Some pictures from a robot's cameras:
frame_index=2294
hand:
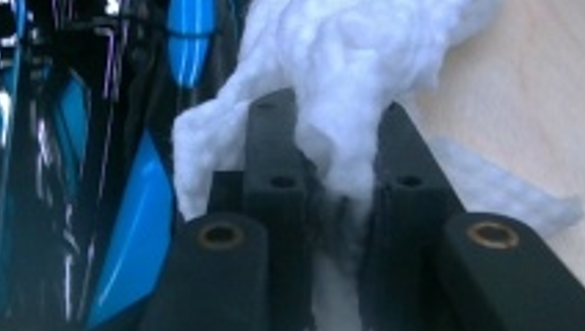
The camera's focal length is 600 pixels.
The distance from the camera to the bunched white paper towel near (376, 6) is 8.1 cm.
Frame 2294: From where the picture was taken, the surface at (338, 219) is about 7.7 cm away.
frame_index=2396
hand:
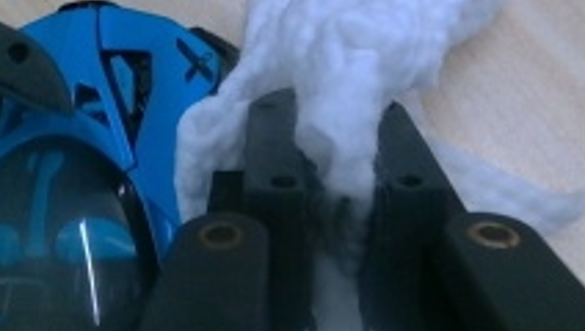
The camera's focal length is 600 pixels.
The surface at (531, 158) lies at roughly 11.3 cm from the camera.
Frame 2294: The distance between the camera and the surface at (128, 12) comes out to 10.1 cm.
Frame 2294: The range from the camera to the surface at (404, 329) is 7.5 cm.
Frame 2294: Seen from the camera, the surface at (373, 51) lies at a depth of 8.0 cm.
